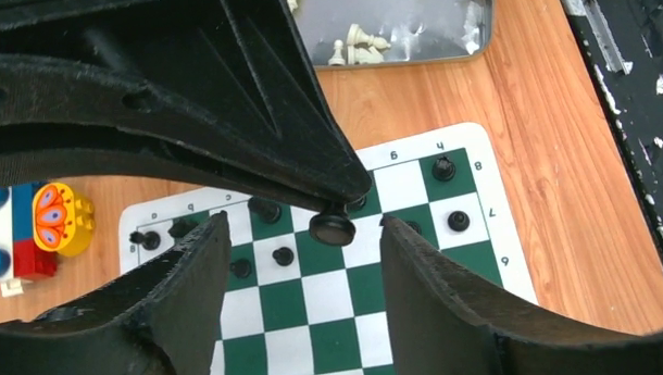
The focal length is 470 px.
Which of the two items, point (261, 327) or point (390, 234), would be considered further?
point (261, 327)

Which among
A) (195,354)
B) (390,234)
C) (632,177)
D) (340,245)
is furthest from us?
(632,177)

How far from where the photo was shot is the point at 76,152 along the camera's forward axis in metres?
0.13

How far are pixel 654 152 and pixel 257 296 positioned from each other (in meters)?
0.32

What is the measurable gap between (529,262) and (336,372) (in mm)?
164

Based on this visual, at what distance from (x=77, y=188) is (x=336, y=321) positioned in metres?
0.29

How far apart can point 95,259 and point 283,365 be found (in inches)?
8.12

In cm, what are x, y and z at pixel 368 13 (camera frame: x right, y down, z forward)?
(3.3, -15.7, 42.1)

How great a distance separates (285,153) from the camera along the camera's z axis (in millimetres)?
145

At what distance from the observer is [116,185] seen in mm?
443

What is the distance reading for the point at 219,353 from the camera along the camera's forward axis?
38.1cm

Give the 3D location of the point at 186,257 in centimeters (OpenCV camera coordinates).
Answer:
(-3.3, 1.6, 10.5)

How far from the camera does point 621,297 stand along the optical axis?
1.081 feet

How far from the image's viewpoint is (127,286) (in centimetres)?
8.8

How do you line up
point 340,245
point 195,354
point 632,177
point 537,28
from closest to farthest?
point 195,354
point 340,245
point 632,177
point 537,28

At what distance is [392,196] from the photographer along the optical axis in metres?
0.38

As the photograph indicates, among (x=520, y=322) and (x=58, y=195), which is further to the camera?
(x=58, y=195)

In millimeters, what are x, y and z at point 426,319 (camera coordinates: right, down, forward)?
(18, 25, 90)

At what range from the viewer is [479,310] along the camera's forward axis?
0.08 m

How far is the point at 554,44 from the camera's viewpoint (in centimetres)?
38.0

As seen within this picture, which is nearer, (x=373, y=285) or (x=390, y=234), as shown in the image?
(x=390, y=234)

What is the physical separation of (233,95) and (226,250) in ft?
0.15

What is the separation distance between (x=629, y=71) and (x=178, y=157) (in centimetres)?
36.1
